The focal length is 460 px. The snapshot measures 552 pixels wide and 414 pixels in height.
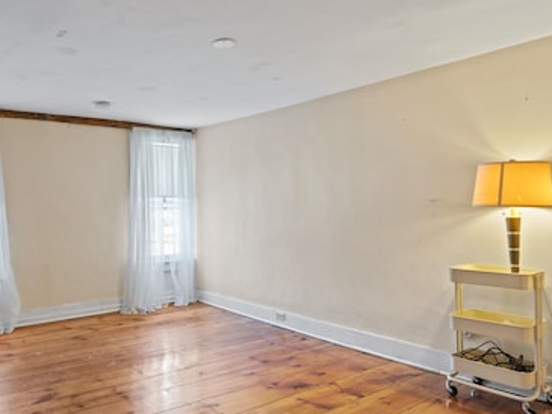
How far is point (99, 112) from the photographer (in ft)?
15.7

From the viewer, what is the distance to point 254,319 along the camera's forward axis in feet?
16.9

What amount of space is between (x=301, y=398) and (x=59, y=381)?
171cm

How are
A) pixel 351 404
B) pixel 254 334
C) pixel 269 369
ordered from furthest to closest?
pixel 254 334
pixel 269 369
pixel 351 404

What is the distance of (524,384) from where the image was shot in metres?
3.00

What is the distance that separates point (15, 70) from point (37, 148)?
1745 millimetres

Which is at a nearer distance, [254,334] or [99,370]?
[99,370]

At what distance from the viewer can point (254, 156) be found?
5.22m

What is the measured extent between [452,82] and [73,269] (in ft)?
13.6

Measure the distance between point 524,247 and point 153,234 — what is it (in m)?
3.83

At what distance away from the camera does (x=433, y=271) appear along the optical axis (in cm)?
377

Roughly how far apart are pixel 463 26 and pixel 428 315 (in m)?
2.07

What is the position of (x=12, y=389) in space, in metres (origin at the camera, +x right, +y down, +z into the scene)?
(-1.83, 1.27, 2.97)

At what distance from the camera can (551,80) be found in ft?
10.5

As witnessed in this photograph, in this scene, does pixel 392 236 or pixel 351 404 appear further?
pixel 392 236

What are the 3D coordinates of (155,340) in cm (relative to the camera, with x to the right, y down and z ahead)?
(-114, 126, 423)

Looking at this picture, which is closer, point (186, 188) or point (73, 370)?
point (73, 370)

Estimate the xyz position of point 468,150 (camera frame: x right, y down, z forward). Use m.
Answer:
(1.32, -0.40, 3.58)

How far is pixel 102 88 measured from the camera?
3.78 meters

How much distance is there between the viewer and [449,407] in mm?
3117

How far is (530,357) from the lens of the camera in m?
3.31

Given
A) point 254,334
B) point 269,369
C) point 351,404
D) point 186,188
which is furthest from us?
point 186,188

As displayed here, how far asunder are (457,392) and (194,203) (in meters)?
3.69
